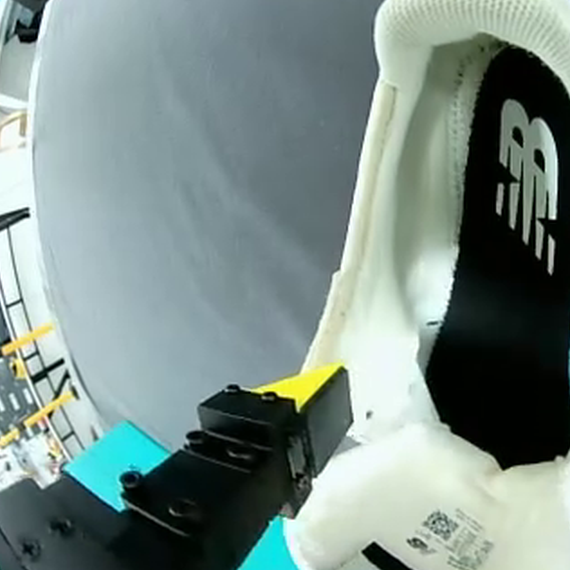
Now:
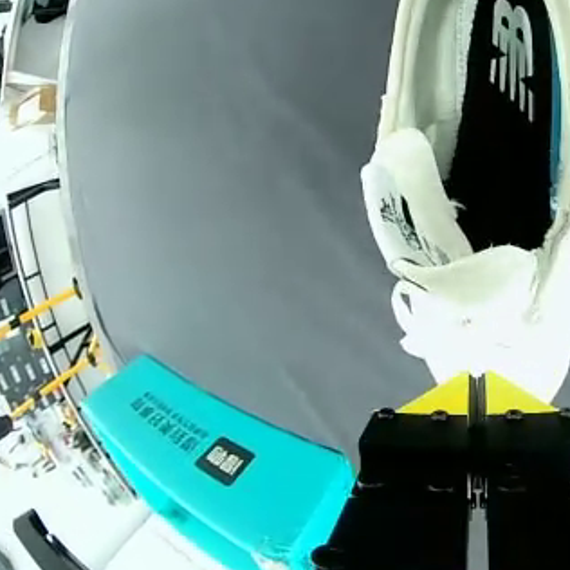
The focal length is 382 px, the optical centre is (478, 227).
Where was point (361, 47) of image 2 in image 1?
[334, 128]
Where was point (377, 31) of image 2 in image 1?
[354, 108]
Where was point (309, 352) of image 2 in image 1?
hidden
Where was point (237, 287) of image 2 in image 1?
[211, 374]
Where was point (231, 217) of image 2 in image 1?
[200, 304]
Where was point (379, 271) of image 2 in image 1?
hidden
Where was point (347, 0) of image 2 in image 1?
[317, 64]
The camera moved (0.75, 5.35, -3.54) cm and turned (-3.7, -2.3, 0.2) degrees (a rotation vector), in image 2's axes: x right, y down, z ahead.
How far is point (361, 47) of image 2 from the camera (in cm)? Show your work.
Match in image 1: (334, 128)
Lens distortion: too large to triangulate
Estimated depth: about 22.5 cm
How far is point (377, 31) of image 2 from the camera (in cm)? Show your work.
Match in image 1: (354, 108)
Lens distortion: too large to triangulate
Estimated depth: about 22.0 cm
